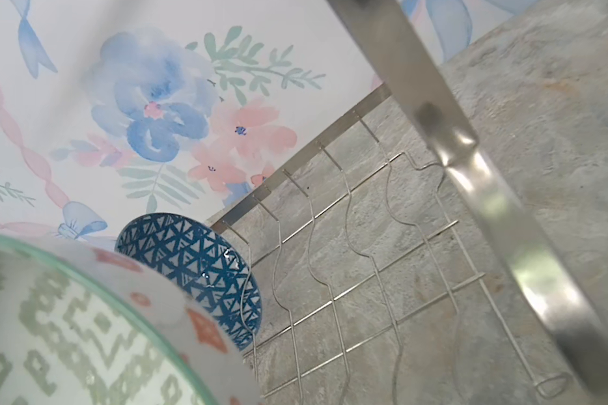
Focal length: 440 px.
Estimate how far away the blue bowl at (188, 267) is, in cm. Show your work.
Real size ≈ 12.1 cm
Edge pixels: (137, 218), (262, 318)
Size in the image = sqrt((262 - 137)^2 + (318 - 218)^2) = 160 px
Distance from the camera = focal length * real size / size in the image = 440 * 12.1 / 160 = 33.3 cm
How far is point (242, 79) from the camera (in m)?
0.455
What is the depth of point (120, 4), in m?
0.412
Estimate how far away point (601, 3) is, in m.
0.313
